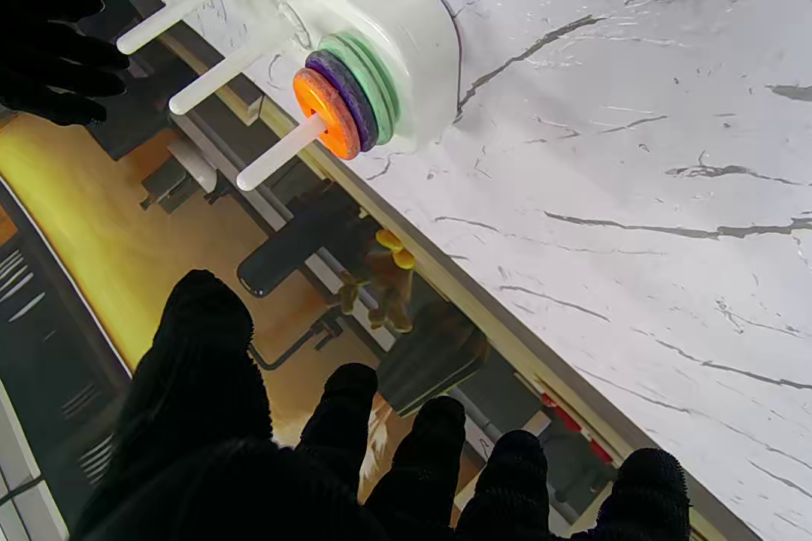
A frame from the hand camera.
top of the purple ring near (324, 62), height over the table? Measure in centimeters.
5.9 centimetres.

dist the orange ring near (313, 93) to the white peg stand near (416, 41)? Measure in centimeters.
5.4 centimetres.

